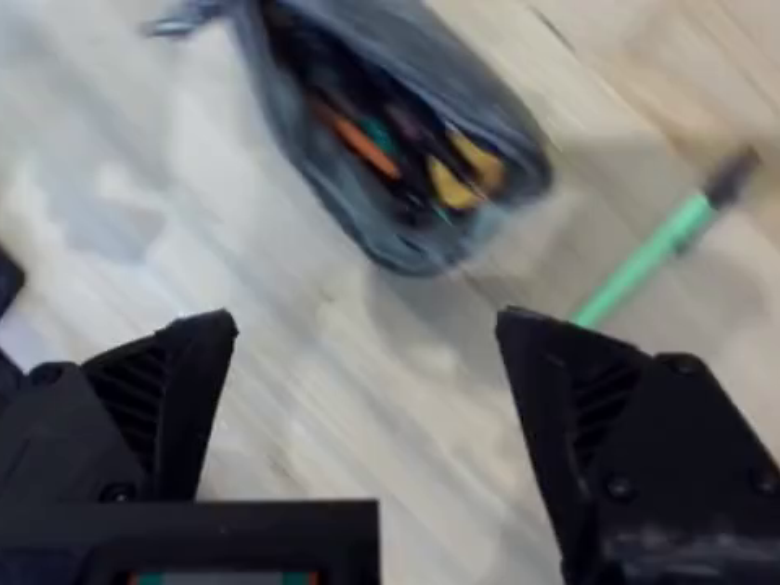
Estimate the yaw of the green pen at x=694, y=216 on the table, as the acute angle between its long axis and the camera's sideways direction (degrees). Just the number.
51
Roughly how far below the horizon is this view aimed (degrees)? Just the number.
72
